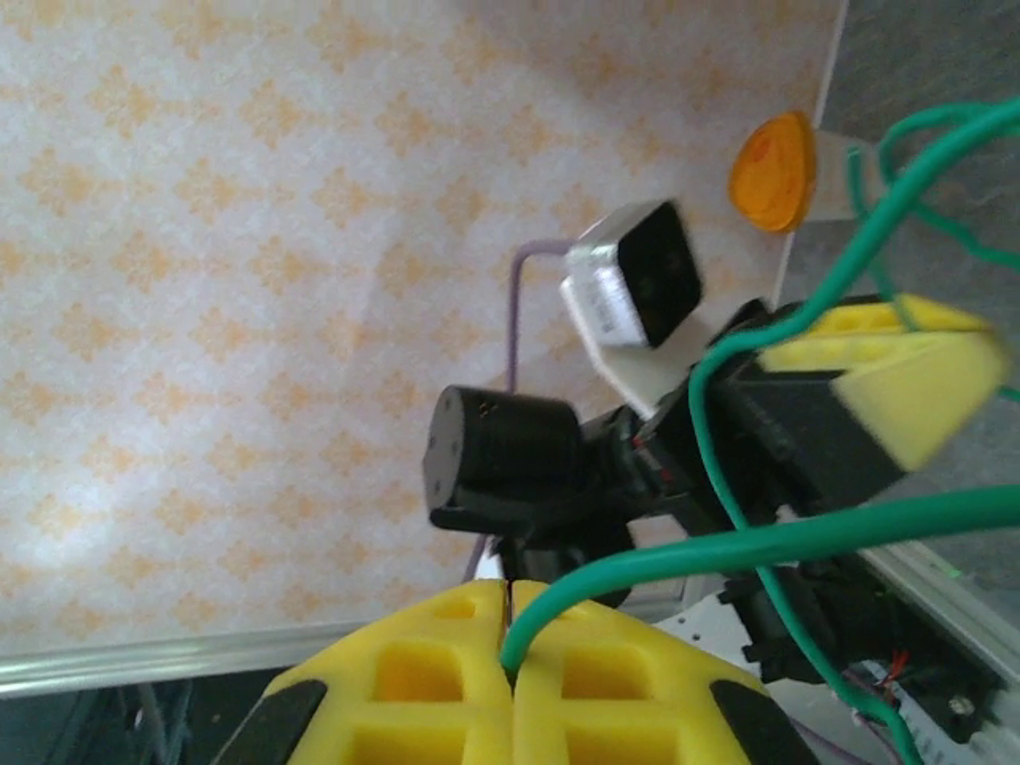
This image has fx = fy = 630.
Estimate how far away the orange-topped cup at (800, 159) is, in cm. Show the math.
Real size ≈ 8.9 cm
Edges: (791, 112), (812, 219)
Size in the image = sqrt((812 - 791)^2 + (219 - 112)^2) = 109 px
Distance = focal length * real size / size in the image = 630 * 8.9 / 109 = 51.4 cm
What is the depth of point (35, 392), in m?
0.618
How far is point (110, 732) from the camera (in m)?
3.607
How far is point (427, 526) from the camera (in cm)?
78.0
